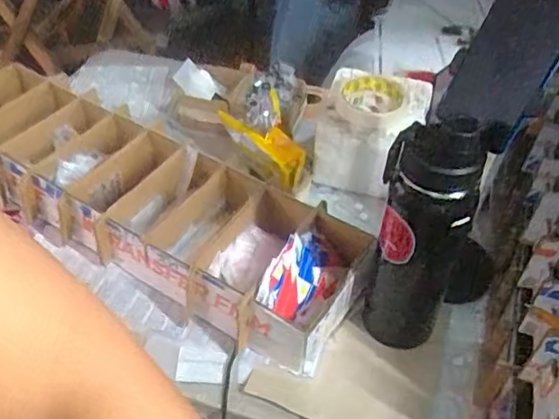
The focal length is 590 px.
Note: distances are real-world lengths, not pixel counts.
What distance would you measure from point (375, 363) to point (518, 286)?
169 millimetres

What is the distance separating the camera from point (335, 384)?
0.618 m

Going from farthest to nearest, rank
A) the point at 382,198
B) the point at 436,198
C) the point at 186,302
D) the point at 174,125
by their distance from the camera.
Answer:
the point at 174,125 > the point at 382,198 > the point at 186,302 > the point at 436,198

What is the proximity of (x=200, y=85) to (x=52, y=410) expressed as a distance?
2.564 feet

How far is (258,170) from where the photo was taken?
83.7 centimetres

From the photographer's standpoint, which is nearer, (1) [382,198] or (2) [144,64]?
(1) [382,198]

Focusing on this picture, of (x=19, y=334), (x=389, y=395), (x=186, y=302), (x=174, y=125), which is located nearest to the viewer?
(x=19, y=334)

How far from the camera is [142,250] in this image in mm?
666

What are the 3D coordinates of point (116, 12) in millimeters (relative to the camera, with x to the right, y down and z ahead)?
(-684, -830, 2490)

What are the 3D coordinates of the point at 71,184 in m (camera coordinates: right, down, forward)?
(-0.264, -0.032, 0.752)

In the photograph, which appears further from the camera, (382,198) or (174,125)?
(174,125)

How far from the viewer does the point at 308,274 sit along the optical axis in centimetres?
65.1

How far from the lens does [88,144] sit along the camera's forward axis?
2.749 feet

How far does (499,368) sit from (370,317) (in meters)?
0.178

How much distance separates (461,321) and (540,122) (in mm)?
268

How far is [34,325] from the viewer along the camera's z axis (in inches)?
9.96

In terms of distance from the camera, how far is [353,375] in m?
0.626

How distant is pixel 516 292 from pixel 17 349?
1.711ft

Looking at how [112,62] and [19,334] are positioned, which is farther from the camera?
[112,62]

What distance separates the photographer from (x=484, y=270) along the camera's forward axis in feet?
2.348

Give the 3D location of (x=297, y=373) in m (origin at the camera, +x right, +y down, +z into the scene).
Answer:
(0.019, 0.172, 0.622)

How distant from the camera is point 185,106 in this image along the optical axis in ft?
2.973

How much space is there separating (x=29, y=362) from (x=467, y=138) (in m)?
0.363
